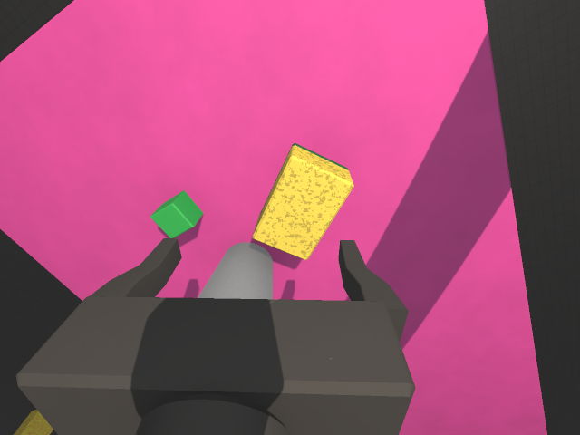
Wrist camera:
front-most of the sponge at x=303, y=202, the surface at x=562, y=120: The sponge at x=303, y=202.
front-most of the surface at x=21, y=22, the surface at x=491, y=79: The surface at x=491, y=79.
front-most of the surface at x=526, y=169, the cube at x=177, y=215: The cube at x=177, y=215.
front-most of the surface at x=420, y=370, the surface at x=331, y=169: The surface at x=331, y=169.
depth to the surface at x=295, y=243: 26 cm.
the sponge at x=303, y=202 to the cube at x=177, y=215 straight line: 12 cm.
